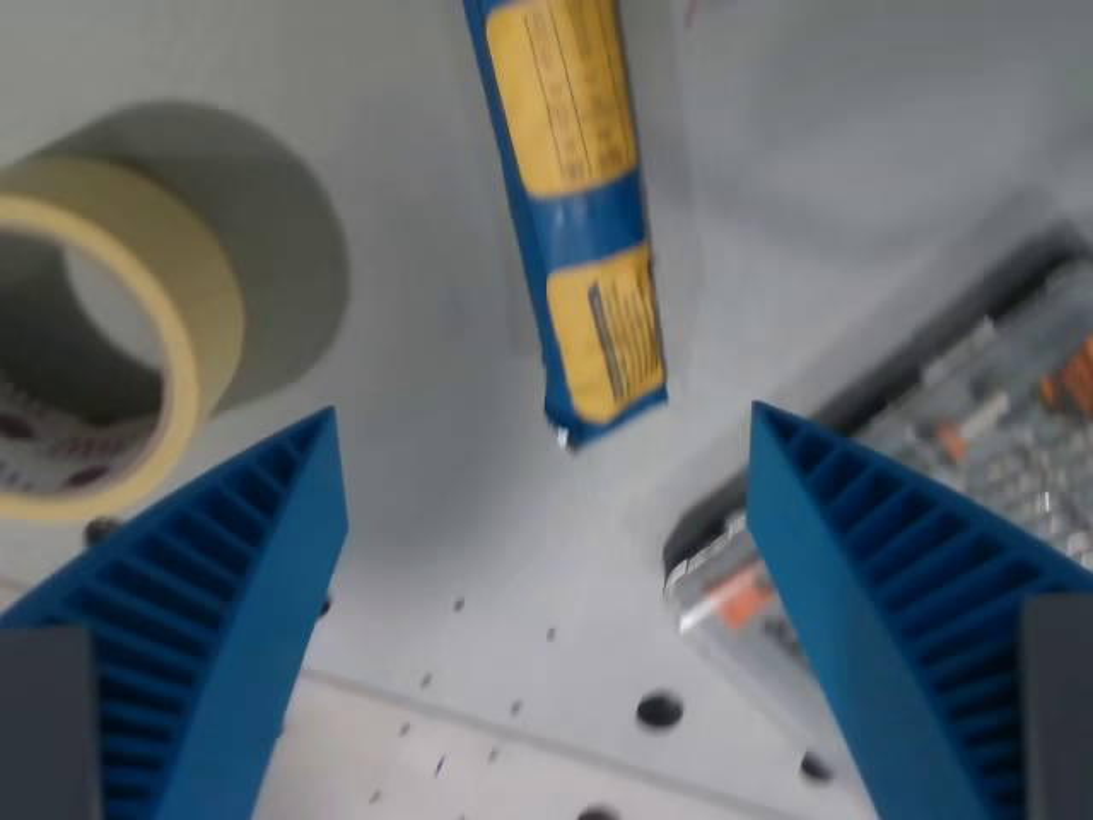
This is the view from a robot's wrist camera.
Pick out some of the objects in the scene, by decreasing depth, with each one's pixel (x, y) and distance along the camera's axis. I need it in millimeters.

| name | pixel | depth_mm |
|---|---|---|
| clear plastic case | [1001, 415] | 328 |
| masking tape roll | [55, 463] | 317 |
| blue and yellow packet | [555, 77] | 271 |

